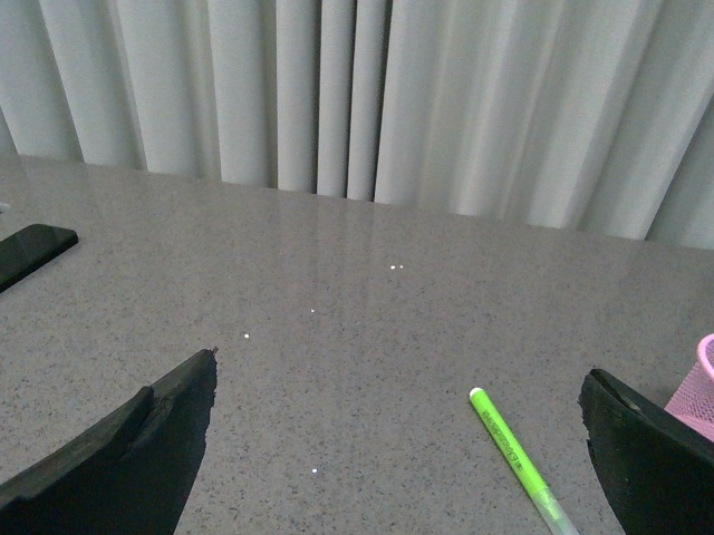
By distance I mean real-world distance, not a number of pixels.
* **dist the spot at <426, 185> to the spot at <340, 398>:** 446 millimeters
* **the spot at <537, 158> vs the spot at <420, 377> farther:** The spot at <537, 158>
* **the spot at <340, 398> depth:** 384 millimeters
* **range to the spot at <399, 480>:** 321 millimeters
* **lens-to-spot at <147, 459> distance:** 74 millimeters
